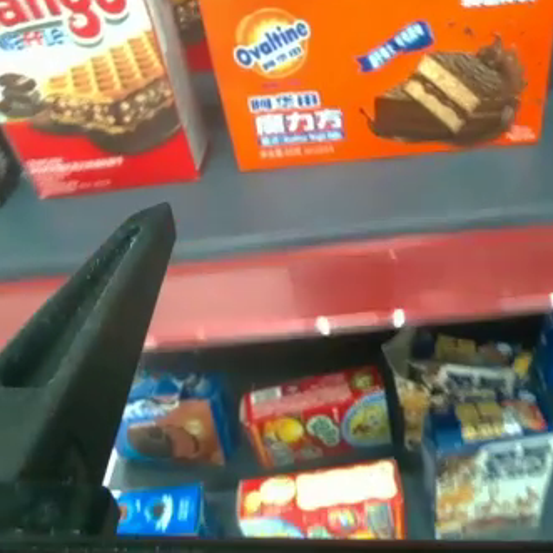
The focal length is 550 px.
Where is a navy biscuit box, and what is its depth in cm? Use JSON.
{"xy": [492, 441], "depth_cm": 46.3}
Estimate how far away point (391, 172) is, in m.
0.31
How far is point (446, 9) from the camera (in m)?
0.27
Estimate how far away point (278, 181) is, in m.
0.31
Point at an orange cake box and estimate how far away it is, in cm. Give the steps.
Position in the image: (383, 50)
Edges: (216, 72), (551, 38)
Size in pixels = sqrt((551 - 216)^2 + (72 - 38)^2) = 337 px
Actual size ≈ 17.3 cm
Depth = focal length * actual size / size in pixels = 550 * 17.3 / 337 = 28.2 cm
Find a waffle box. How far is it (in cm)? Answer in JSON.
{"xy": [57, 17], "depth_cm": 26.0}
